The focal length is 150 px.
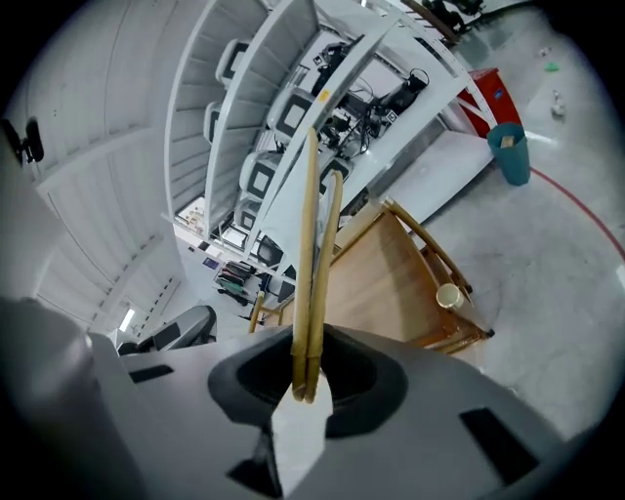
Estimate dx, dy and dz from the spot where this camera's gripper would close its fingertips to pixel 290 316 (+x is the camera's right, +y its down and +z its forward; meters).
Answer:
(-0.079, 0.208, 0.482)

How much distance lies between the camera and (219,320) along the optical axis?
124.25 inches

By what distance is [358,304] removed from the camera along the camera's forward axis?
0.945 ft

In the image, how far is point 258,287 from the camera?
443.7 cm

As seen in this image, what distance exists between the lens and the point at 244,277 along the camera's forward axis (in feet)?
13.599

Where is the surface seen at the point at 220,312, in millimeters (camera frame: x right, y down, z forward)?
(-2309, 1487, 3276)

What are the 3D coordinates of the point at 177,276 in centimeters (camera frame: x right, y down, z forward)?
(-371.4, 61.9, 325.6)

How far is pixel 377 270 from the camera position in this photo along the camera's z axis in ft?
0.922

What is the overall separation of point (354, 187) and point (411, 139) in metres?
0.389

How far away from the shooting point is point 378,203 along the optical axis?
0.862 m

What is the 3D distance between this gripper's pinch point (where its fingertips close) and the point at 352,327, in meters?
0.211

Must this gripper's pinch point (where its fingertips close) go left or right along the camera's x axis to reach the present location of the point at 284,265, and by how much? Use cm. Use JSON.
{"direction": "left", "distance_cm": 24.1}

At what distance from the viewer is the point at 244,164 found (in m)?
0.825

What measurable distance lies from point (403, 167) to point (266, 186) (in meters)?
1.160

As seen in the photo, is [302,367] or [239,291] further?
[239,291]

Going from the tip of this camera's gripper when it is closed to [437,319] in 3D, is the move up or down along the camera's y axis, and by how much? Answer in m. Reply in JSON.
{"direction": "down", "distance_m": 0.028}

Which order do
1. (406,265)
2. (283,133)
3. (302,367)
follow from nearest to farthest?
(302,367) < (406,265) < (283,133)

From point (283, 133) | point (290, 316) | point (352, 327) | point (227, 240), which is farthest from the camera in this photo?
point (227, 240)

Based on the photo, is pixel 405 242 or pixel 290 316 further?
pixel 290 316

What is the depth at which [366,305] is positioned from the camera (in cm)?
26.8

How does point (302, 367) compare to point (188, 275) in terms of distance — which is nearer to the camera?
point (302, 367)

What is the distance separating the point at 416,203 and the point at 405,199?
0.122 metres

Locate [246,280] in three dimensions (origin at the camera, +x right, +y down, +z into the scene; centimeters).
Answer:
(-198.4, 80.8, 430.5)

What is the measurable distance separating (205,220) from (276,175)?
0.755 metres

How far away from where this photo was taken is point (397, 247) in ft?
0.829

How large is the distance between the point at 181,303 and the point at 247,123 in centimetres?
442.6

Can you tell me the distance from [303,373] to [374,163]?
0.895 metres
